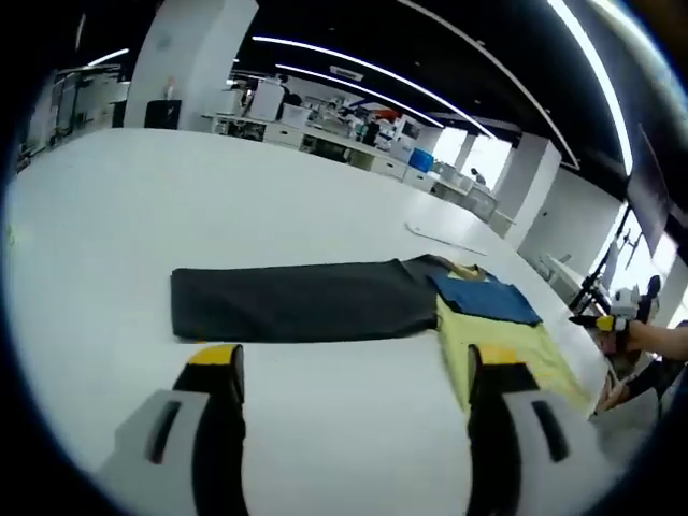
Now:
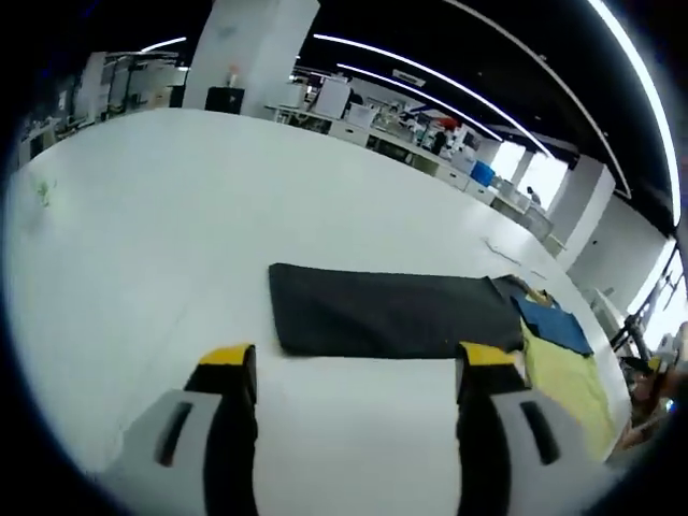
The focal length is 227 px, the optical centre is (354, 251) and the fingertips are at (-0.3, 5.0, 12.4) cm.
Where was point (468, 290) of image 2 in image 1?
[372, 275]
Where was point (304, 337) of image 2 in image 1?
[196, 329]
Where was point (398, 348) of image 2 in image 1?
[297, 334]
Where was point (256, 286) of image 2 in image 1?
[162, 291]
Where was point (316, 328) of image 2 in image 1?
[213, 322]
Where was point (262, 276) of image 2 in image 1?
[167, 281]
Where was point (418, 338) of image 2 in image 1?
[318, 323]
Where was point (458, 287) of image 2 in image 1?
[361, 272]
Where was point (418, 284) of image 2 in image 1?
[319, 273]
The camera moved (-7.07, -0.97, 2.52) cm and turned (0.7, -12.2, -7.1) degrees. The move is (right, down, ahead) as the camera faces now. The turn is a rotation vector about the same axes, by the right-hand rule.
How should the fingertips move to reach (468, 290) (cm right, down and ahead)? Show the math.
Match in image 1: (372, 275)
Lens distortion: too large to triangulate
Estimated depth ≈ 28.1 cm
Right of the camera ≈ 15.7 cm
Down from the camera ≈ 5.4 cm
Offset = (right, down, depth) − fingertips = (15.7, 5.4, 28.1) − (-0.3, 5.0, 12.4) = (16.0, 0.4, 15.7) cm
Between the fingers? no
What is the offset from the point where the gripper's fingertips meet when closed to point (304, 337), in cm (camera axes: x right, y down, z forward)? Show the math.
Match in image 1: (196, 329)
Lens distortion: too large to triangulate
Estimated depth ≈ 15.4 cm
Right of the camera ≈ -3.6 cm
Down from the camera ≈ 6.2 cm
Offset = (right, down, depth) − fingertips = (-3.6, 6.2, 15.4) − (-0.3, 5.0, 12.4) = (-3.3, 1.2, 3.0) cm
Between the fingers? no
